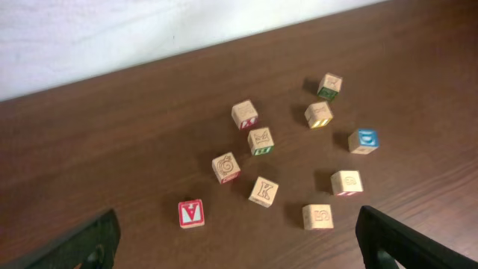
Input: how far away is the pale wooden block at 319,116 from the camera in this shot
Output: That's 0.395 m.
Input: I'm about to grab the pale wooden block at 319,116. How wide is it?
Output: Somewhere near 0.041 m.
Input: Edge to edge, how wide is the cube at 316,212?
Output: Around 0.037 m, I'd say.
